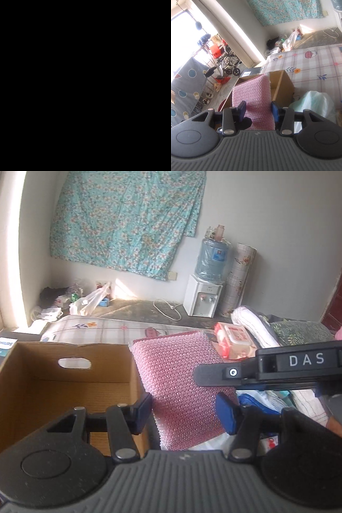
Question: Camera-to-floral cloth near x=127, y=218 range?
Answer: approx. 5.0 ft

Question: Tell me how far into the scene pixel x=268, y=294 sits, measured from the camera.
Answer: approx. 6.9 ft

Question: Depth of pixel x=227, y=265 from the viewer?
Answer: approx. 5.9 ft

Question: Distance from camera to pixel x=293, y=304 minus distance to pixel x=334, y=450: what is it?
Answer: approx. 7.2 ft

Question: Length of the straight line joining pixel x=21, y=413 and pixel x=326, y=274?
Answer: approx. 10.5 ft

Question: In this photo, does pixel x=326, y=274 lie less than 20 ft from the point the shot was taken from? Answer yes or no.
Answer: yes

